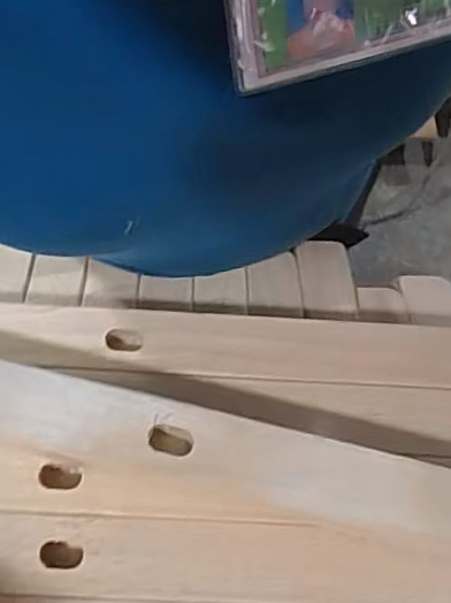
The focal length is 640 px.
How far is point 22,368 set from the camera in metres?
0.29

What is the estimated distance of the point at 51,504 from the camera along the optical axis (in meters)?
0.31

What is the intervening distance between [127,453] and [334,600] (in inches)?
4.67

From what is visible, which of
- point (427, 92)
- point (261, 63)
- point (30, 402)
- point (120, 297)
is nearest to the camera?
point (261, 63)

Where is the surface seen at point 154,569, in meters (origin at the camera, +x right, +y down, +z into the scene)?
(-0.033, 0.123, 0.312)

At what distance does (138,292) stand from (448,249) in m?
1.27

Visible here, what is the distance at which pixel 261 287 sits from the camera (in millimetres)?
409

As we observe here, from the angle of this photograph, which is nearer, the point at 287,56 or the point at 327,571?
the point at 287,56

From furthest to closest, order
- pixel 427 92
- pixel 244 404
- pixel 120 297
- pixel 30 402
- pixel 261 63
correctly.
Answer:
1. pixel 120 297
2. pixel 244 404
3. pixel 30 402
4. pixel 427 92
5. pixel 261 63

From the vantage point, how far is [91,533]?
31.2 cm

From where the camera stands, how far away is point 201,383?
0.34 m

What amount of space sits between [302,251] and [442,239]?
1.20m

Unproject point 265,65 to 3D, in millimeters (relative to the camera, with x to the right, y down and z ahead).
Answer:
(13, -78, 207)

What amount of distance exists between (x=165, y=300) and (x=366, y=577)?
0.591 feet

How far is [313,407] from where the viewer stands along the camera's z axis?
1.124ft

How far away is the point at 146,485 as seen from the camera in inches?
12.63

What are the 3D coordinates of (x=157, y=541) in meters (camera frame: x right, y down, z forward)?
(-0.033, 0.111, 0.315)

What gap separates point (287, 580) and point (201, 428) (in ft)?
0.28

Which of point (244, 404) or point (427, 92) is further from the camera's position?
point (244, 404)

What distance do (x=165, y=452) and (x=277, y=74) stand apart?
0.17 metres

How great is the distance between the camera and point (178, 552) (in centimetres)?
31.5

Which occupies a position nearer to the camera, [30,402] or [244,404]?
[30,402]

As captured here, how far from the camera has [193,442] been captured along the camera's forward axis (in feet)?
0.95
